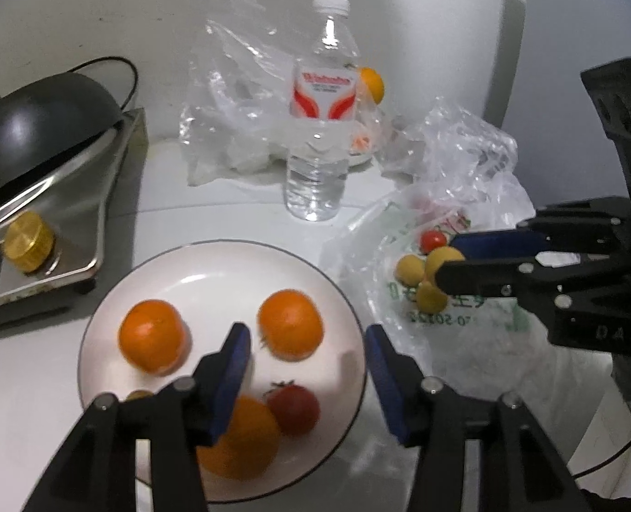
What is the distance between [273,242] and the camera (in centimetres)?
26.4

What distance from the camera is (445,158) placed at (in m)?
0.272

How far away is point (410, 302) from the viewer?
8.82 inches

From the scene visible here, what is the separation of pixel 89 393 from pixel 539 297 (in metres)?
0.227

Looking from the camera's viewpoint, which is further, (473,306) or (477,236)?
(473,306)

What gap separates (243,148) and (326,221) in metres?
0.139

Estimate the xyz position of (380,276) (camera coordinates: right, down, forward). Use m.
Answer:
(0.056, 0.017, 0.238)

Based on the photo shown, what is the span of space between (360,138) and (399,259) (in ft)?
0.650

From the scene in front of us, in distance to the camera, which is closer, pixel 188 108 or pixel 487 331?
pixel 487 331

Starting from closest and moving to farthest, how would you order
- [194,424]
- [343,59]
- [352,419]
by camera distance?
[194,424]
[352,419]
[343,59]

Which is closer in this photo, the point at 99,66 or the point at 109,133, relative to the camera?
the point at 109,133

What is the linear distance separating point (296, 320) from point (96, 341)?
13.2 centimetres

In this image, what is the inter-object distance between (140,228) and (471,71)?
3.051 feet

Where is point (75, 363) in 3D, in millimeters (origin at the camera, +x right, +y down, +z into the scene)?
(-178, 80, 141)

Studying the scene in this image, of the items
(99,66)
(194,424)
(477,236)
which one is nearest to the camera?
(194,424)

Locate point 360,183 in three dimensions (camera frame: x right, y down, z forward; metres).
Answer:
(0.062, -0.100, 0.376)

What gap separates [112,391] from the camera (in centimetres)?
12.0

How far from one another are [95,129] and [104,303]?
23.7cm

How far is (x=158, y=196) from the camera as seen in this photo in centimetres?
31.0

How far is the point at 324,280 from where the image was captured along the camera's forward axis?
0.189 m

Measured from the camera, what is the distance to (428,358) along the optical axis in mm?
184

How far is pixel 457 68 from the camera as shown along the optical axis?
1.991 feet

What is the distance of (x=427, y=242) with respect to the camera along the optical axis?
264 millimetres
